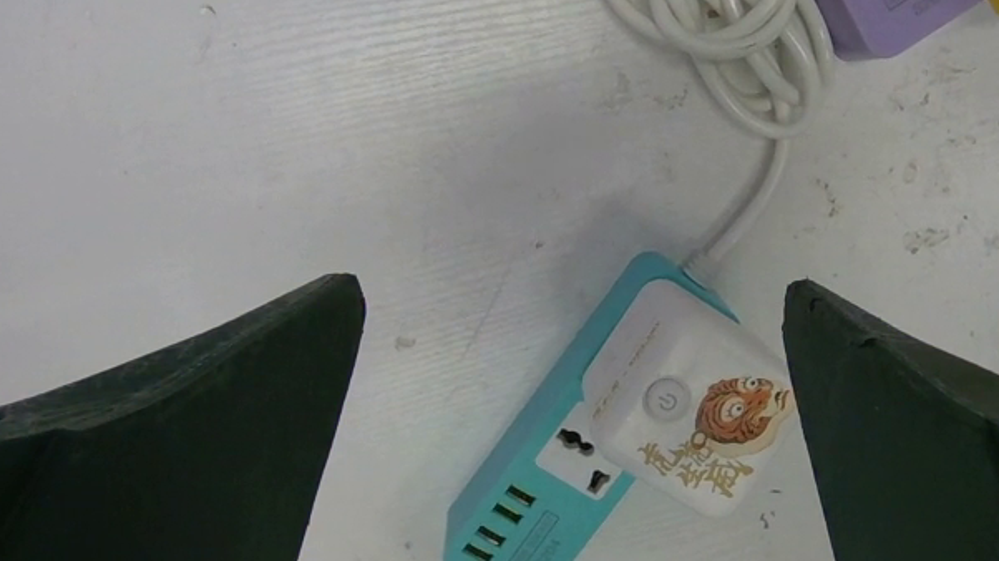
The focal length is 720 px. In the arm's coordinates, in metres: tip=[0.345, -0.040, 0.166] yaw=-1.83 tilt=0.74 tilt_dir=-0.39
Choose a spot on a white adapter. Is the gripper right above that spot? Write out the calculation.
White adapter: pixel (689, 397)
Spot straight below the gripper: (541, 192)
Gap right in the image: about 0.043 m
Gap up in the image: about -0.055 m
Image right, in the arm's axes = (cos(yaw), sin(yaw)) = (cos(-1.83), sin(-1.83)) = (-0.256, -0.967)
Image up, in the arm's axes = (-sin(yaw), cos(yaw)) = (0.967, -0.256)
Move = gap right * image right + gap up * image up = 0.043 * (-0.256, -0.967) + (-0.055) * (0.967, -0.256) = (-0.064, -0.028) m
Goal = tip + move = (0.345, -0.040) + (-0.064, -0.028) = (0.281, -0.068) m
Distance to move = sqrt((-0.064)^2 + (-0.028)^2) = 0.070 m
Lined up (within 0.02 m)? 0.070 >= 0.02, so no
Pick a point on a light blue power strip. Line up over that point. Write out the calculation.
Light blue power strip: pixel (523, 518)
Spot straight below the gripper: (541, 192)
Gap right in the image: about -0.009 m
Gap up in the image: about -0.133 m
Image right, in the arm's axes = (cos(yaw), sin(yaw)) = (cos(-1.83), sin(-1.83)) = (-0.256, -0.967)
Image up, in the arm's axes = (-sin(yaw), cos(yaw)) = (0.967, -0.256)
Move = gap right * image right + gap up * image up = -0.009 * (-0.256, -0.967) + (-0.133) * (0.967, -0.256) = (-0.126, 0.043) m
Goal = tip + move = (0.345, -0.040) + (-0.126, 0.043) = (0.219, 0.003) m
Distance to move = sqrt((-0.126)^2 + 0.043^2) = 0.133 m
Lined up already (within 0.02 m)? 0.133 >= 0.02, so no
